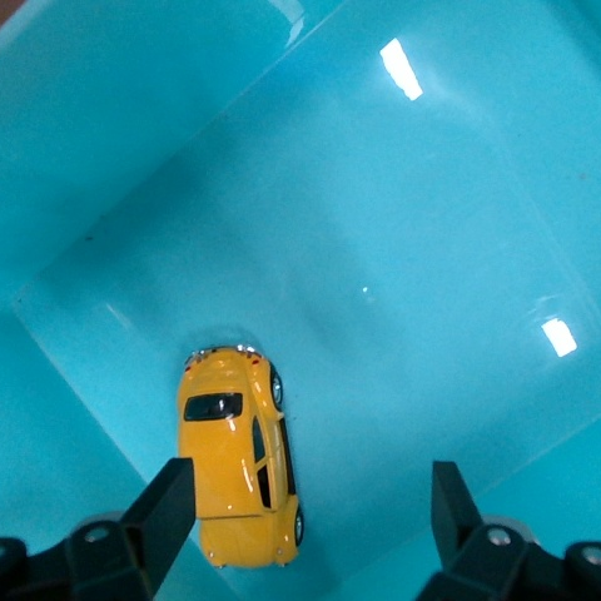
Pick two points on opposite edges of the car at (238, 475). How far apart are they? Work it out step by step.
Real size ≈ 10.3 cm
Endpoints: (218, 347), (253, 567)
Size in pixels = √((253 - 218)² + (567 - 347)²) = 223 px
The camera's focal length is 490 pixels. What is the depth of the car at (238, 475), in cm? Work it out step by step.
Distance = focal length · real size / size in pixels = 490 · 10.3 / 223 = 22.6 cm
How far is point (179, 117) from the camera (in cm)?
21.0
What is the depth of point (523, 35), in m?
0.207
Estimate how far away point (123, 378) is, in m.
0.244
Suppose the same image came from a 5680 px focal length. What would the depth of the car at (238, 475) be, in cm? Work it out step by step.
Distance = focal length · real size / size in pixels = 5680 · 10.3 / 223 = 262.3 cm
